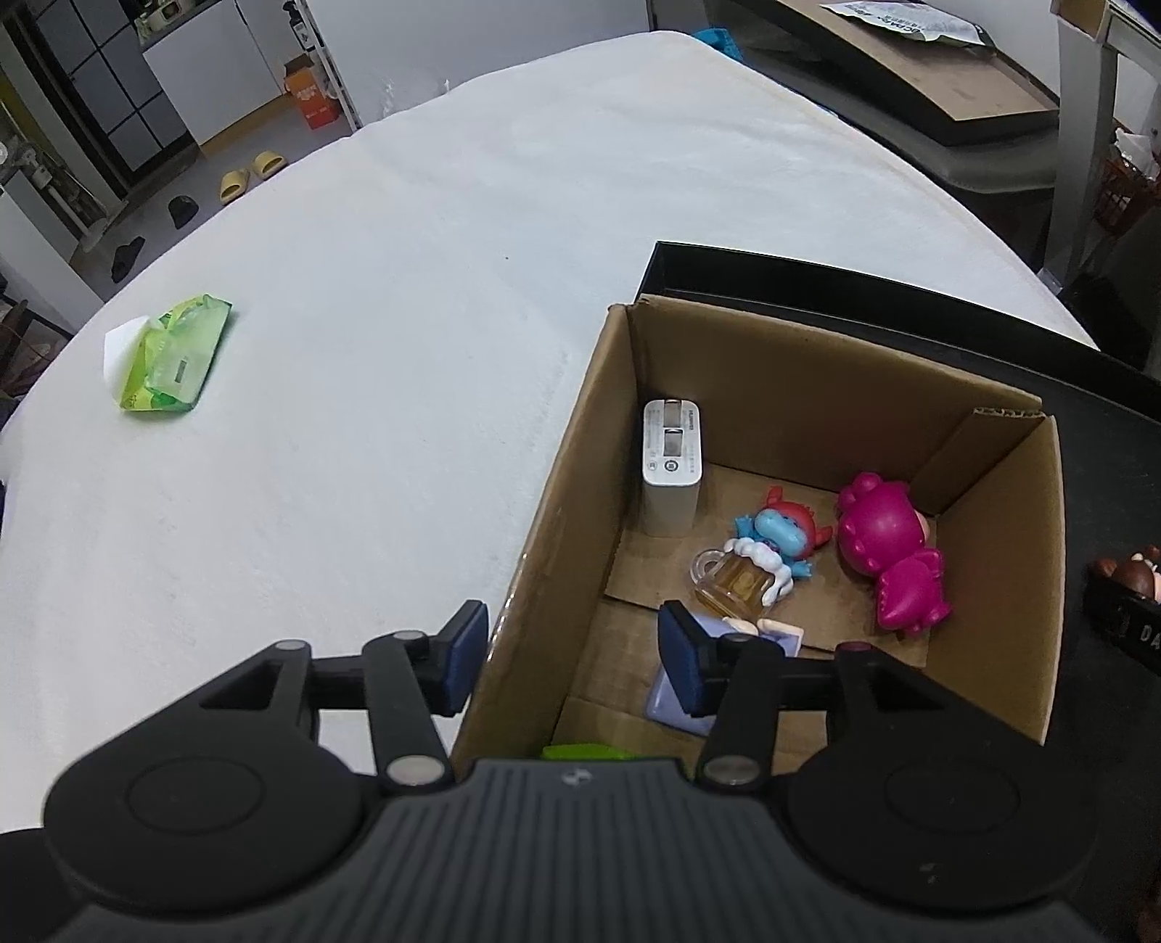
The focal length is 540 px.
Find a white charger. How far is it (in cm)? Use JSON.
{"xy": [671, 440], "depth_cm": 18.9}
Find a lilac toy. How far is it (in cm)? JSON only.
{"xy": [880, 528], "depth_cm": 17.3}
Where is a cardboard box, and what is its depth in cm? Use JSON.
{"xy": [804, 407], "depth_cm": 17.6}
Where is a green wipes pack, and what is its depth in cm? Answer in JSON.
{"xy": [154, 358], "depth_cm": 30.2}
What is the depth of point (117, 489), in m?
0.31
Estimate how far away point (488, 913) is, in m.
0.04
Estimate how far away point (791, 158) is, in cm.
33.2
